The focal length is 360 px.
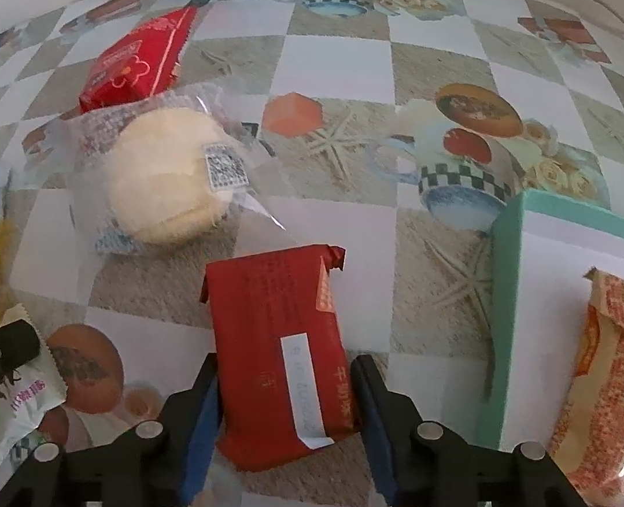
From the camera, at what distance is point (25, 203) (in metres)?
0.163

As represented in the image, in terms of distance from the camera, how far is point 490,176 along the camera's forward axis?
158 millimetres

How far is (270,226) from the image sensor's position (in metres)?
0.150

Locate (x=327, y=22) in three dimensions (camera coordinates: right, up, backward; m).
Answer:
(0.013, 0.157, -0.206)

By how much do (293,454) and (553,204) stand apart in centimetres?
13.5

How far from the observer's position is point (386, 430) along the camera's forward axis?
0.256ft

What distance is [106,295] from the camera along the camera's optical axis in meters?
0.141

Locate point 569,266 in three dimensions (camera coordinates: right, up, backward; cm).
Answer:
(12.2, -0.5, -13.6)

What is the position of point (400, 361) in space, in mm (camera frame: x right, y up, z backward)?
(34, -40, -128)

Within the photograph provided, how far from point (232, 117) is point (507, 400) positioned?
0.175m

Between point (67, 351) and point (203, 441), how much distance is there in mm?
99

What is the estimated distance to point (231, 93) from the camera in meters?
0.181

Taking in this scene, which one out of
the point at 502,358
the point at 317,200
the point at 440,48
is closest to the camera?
the point at 502,358

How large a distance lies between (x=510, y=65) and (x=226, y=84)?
188mm

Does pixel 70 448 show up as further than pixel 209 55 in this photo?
No

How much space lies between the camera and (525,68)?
19.1 cm

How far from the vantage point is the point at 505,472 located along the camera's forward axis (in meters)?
0.064

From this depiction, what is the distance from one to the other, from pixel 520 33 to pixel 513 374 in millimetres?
256

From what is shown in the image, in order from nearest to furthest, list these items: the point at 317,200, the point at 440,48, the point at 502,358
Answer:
the point at 502,358 → the point at 317,200 → the point at 440,48

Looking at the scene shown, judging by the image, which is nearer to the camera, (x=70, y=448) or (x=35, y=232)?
(x=70, y=448)

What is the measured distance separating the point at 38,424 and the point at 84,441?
25 millimetres

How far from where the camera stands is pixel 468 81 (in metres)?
0.183

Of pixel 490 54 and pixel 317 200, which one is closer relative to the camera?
pixel 317 200
